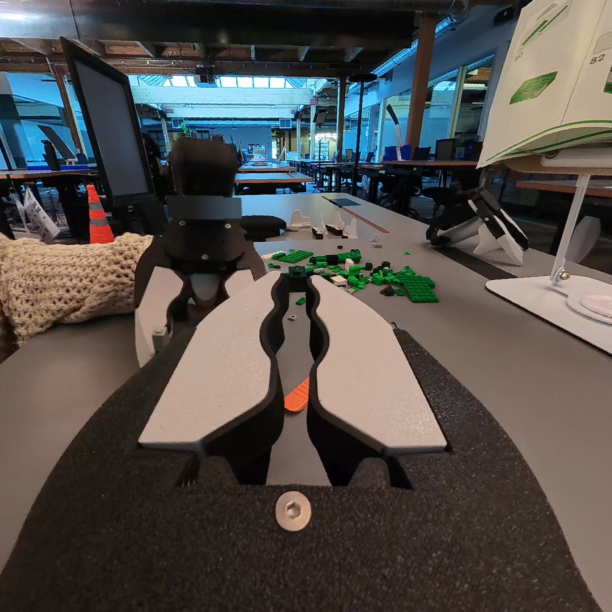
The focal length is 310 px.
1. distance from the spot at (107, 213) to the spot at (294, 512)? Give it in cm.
Roughly 350.0 cm.
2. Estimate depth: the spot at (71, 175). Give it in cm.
I'd say 300.8 cm.
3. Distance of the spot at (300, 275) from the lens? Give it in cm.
Looks like 13.6 cm.
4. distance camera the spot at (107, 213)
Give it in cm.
It's roughly 284.5 cm from the lens.
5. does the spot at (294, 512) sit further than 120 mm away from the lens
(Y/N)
N
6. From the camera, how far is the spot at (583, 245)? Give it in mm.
Depth: 2083 mm.
